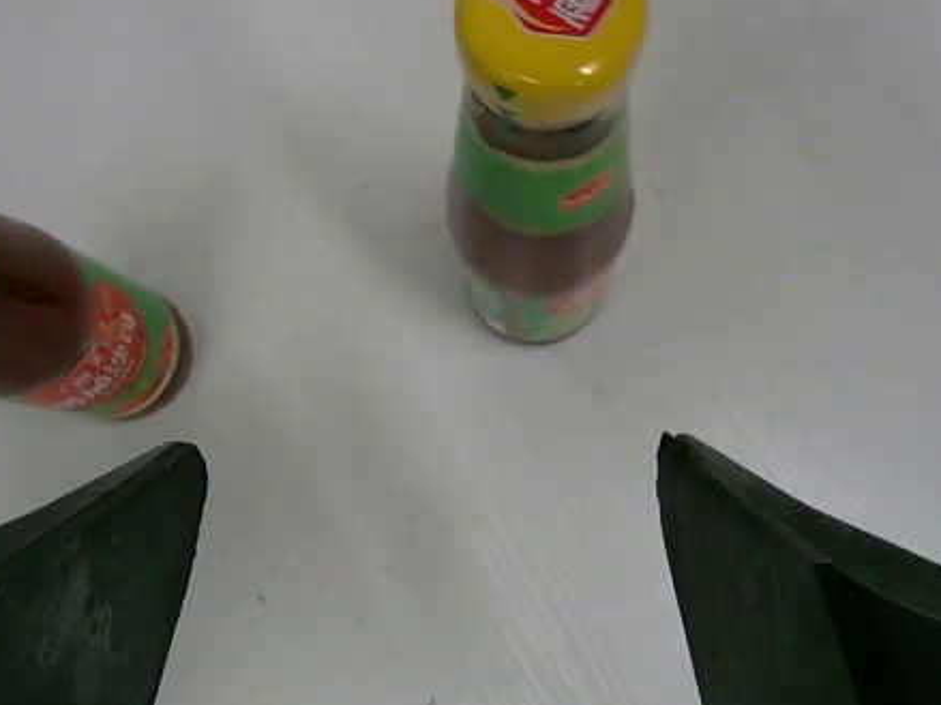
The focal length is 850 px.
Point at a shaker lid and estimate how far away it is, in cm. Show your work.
Pixel: (551, 11)
Opposite edges: (457, 26), (646, 26)
Size in pixels = 646 - 457 = 189 px
Real size ≈ 3.2 cm
Distance = focal length · real size / size in pixels = 850 · 3.2 / 189 = 14.4 cm
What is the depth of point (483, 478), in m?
0.32
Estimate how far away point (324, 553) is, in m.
0.31
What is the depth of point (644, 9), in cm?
14.2
